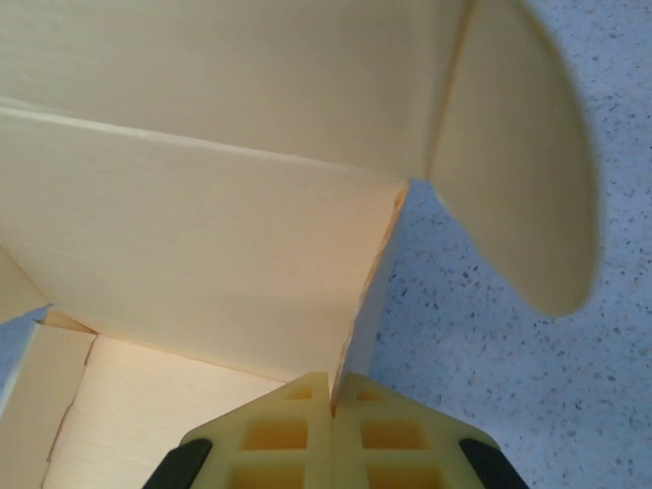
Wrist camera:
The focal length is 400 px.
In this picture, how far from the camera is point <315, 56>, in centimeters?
7 cm
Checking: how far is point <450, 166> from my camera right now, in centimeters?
8 cm
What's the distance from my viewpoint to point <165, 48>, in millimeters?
73 mm
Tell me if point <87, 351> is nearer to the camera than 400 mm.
Yes
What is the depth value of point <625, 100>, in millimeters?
255 mm
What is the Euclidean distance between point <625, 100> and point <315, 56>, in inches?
11 in
